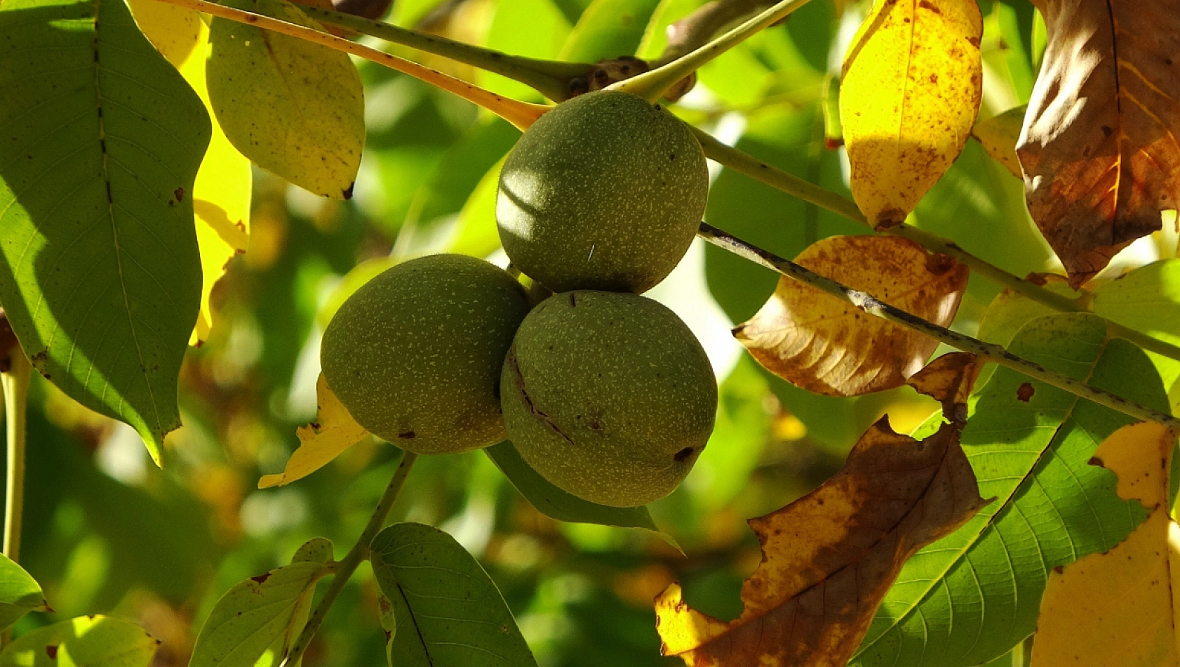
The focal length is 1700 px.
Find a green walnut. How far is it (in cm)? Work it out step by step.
Position in the image: (609, 397)
Edge pixels: (531, 314), (682, 479)
Size in the image = sqrt((682 - 531)^2 + (479 - 314)^2) = 224 px
True size ≈ 4.4 cm
Distance = focal length * true size / size in the image = 1700 * 4.4 / 224 = 33.4 cm
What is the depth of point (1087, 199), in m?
0.324
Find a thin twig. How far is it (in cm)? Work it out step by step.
Position in the image: (353, 559)
Edge pixels: (289, 665), (414, 455)
Size in the image = sqrt((414 - 289)^2 + (665 - 455)^2) = 244 px
True size ≈ 5.4 cm
Distance = focal length * true size / size in the image = 1700 * 5.4 / 244 = 37.6 cm
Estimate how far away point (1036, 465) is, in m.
0.373
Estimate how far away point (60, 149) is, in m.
0.342
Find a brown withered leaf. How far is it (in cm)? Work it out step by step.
Position in the image: (839, 544)
Edge pixels: (688, 665), (979, 365)
Size in the image = sqrt((979 - 688)^2 + (665 - 365)^2) = 418 px
True size ≈ 8.4 cm
Distance = focal length * true size / size in the image = 1700 * 8.4 / 418 = 34.2 cm
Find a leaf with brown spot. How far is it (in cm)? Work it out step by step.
Position in the image: (842, 328)
Edge pixels: (758, 359), (965, 267)
Size in the image = sqrt((965 - 758)^2 + (359 - 267)^2) = 227 px
True size ≈ 5.0 cm
Distance = focal length * true size / size in the image = 1700 * 5.0 / 227 = 37.4 cm
